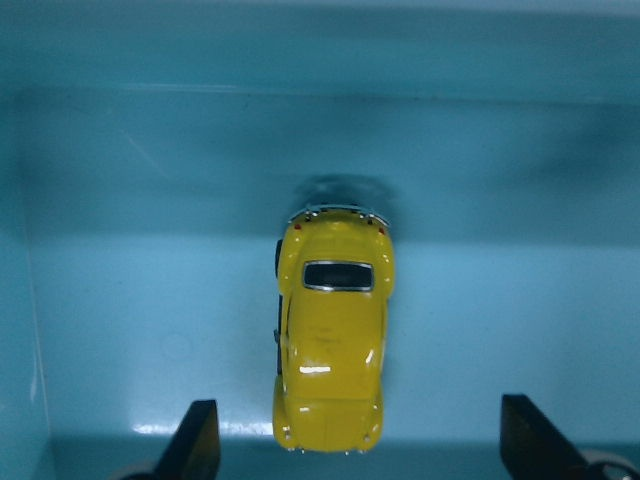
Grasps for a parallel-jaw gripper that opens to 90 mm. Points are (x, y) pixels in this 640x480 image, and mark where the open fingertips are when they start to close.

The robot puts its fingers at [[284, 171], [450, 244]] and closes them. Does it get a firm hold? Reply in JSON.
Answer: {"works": false, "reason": "slips"}

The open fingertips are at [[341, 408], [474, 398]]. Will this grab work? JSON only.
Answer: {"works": false, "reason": "finger_hits_object"}

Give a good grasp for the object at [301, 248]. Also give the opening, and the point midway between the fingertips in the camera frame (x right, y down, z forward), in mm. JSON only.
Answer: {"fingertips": [[259, 316], [405, 323]], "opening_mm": 62, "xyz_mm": [4, 34, 199]}

